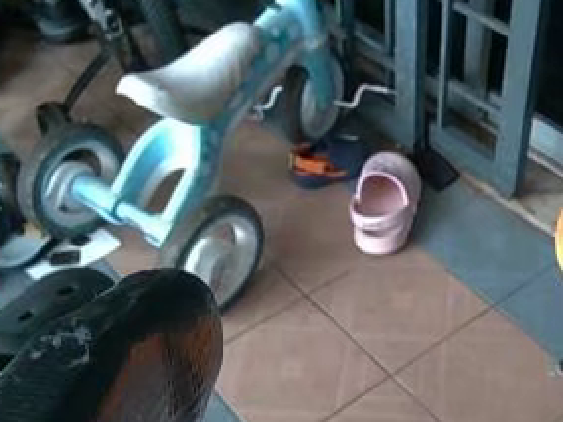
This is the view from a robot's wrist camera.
**Between the spot at (471, 24) and the spot at (532, 371), which is at greater depth? Reply in plain English.**
Of the spot at (471, 24) and the spot at (532, 371), the more distant from the viewpoint is the spot at (471, 24).

**Less than 200cm between the lens and the spot at (421, 292)? Write 1 for yes and 0 for no.**
1

**I need to know if the spot at (36, 304) is closer than 60cm to the camera. Write 1 for yes and 0 for no.**
0

**How far is the spot at (421, 292) to the spot at (257, 70)? Report lengths in centimeters. Roughly is fine. Reply in plain English.**
The distance of the spot at (421, 292) from the spot at (257, 70) is about 40cm.

**How far away does the spot at (461, 308) sit from the point where this was shot? Report lengths in centimeters. Roughly is fine. Reply in plain English.**
By my estimate, the spot at (461, 308) is 111cm from the camera.

**At what distance from the camera does the spot at (257, 70) appear? Report lengths in centimeters. Roughly is fine. Reply in plain English.**
The distance between the lens and the spot at (257, 70) is 121cm.

**distance the spot at (311, 172) and the spot at (36, 304)
Report lengths in centimeters. Roughly is fine. Reply in plain English.**
A straight line from the spot at (311, 172) to the spot at (36, 304) would be 46cm long.

